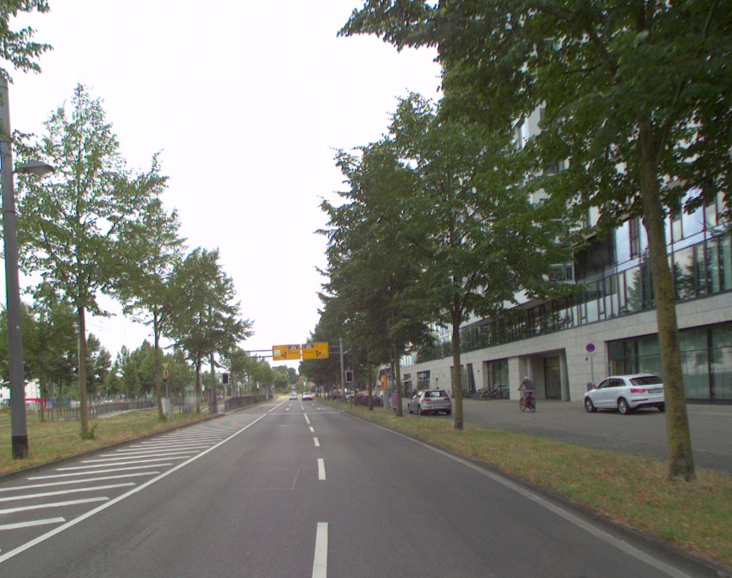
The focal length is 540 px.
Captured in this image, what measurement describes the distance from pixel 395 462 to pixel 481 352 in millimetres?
44727

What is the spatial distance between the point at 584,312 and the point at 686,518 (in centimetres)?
3311

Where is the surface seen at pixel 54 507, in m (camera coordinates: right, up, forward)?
(-4.31, -2.92, 6.49)

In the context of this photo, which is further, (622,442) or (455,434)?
(455,434)

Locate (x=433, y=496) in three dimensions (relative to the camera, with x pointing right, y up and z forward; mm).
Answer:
(947, -2939, 7597)

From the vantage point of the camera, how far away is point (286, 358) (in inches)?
2388

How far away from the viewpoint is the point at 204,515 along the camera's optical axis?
6.10 metres

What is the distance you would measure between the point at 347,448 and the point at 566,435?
6.33m

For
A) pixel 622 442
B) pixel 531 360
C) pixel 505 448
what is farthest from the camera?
pixel 531 360

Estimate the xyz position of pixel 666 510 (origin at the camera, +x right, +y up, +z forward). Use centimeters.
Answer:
(313, -233, 593)

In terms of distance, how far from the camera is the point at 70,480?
28.5 ft

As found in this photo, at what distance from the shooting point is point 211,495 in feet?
24.2

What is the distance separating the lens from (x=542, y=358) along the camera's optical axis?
46652 mm

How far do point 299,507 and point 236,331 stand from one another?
2915 cm

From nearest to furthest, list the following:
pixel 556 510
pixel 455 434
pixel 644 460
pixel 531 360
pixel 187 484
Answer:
1. pixel 556 510
2. pixel 187 484
3. pixel 644 460
4. pixel 455 434
5. pixel 531 360

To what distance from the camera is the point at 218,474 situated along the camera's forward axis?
9.40 meters

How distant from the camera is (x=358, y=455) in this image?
1242 centimetres

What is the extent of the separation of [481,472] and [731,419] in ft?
43.1

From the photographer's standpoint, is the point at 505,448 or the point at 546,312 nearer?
the point at 505,448

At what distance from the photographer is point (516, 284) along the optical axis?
1592 centimetres

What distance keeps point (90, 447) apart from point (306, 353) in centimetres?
4807

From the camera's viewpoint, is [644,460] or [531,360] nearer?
[644,460]

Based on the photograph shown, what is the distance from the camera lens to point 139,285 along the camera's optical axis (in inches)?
712
